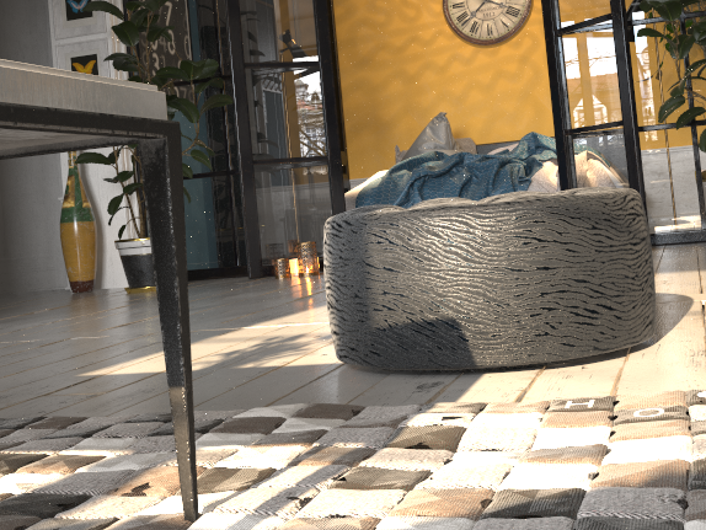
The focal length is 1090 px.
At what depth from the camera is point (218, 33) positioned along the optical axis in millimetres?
6538

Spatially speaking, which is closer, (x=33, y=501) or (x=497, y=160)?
(x=33, y=501)

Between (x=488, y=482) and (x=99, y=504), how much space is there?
1.58 feet

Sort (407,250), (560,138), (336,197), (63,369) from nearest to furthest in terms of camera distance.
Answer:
(407,250), (63,369), (560,138), (336,197)

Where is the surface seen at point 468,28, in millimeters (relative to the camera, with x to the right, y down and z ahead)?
(936, -1917, 8703)

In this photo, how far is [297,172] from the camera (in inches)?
246

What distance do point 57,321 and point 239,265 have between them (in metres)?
2.19

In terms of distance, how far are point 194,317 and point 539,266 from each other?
2189 millimetres

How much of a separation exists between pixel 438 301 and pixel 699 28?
11.7 feet

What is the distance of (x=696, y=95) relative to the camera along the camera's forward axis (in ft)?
17.3

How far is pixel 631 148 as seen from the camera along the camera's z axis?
5471mm

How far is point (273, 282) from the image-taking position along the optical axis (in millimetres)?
5820

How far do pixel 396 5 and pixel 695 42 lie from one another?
13.3 feet

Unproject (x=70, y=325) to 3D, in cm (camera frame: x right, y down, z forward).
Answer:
(-110, 23, 428)

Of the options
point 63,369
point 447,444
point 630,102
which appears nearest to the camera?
point 447,444

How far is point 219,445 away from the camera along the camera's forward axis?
164 centimetres

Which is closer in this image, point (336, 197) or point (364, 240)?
point (364, 240)

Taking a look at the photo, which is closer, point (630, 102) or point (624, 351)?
point (624, 351)

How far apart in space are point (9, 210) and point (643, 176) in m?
4.15

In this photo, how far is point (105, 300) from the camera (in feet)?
18.3

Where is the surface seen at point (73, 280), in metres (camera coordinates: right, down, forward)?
(-1.65, 0.09, 6.47)

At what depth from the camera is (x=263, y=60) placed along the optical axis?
20.1 feet

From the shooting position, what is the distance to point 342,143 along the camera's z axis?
901 cm
